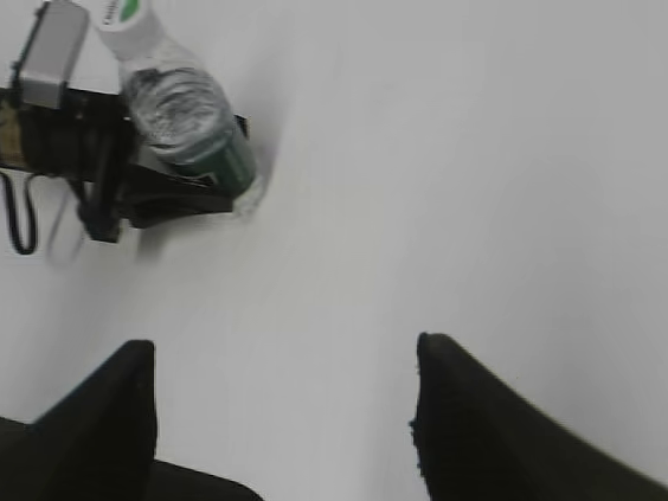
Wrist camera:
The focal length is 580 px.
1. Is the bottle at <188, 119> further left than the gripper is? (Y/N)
Y
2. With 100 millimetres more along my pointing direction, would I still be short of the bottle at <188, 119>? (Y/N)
Y
